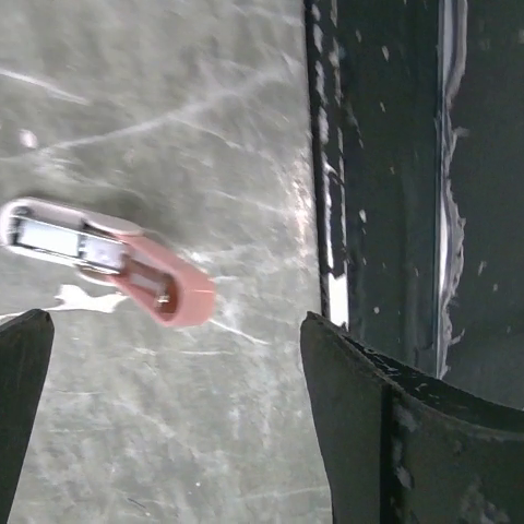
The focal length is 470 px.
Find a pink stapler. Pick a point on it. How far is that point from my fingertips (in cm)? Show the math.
Where the fingertips would meet: pixel (173, 320), depth ~ 14.9 cm
Pink stapler: pixel (50, 231), depth ~ 21.9 cm
Ahead = object depth - fingertip depth = 21.9 - 14.9 = 7.0 cm
Right of the fingertips ~ -6.0 cm
Down from the fingertips ~ -3.3 cm
Distance = sqrt(ahead**2 + right**2 + down**2) = sqrt(7.0**2 + (-6.0)**2 + (-3.3)**2) = 9.8 cm
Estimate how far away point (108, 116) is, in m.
0.219
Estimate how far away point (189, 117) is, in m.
0.223
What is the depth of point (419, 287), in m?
0.256
